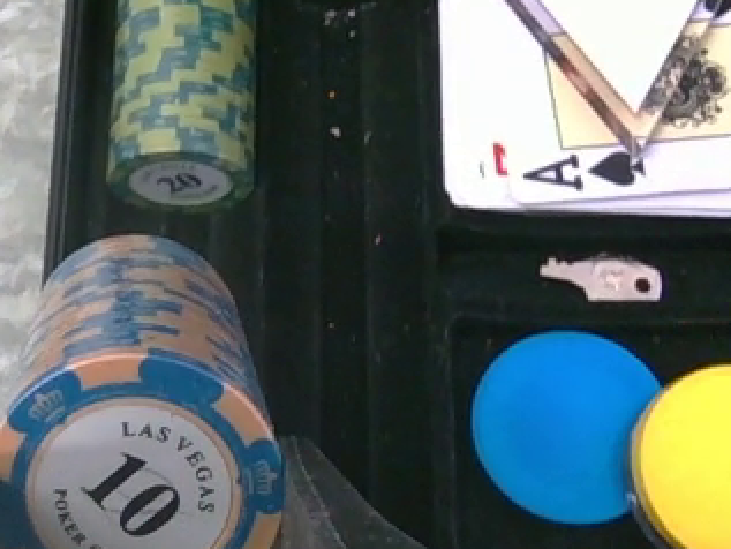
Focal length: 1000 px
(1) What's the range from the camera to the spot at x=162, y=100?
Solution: Looks like 25.5 cm.
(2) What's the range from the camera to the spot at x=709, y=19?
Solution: Looks like 28.8 cm.
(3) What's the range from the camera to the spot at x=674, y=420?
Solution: Looks like 25.8 cm.
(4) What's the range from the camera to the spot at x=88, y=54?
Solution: Looks like 27.6 cm.
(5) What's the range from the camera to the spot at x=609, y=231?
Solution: Looks like 28.3 cm.
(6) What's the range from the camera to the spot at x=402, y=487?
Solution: Looks like 26.0 cm.
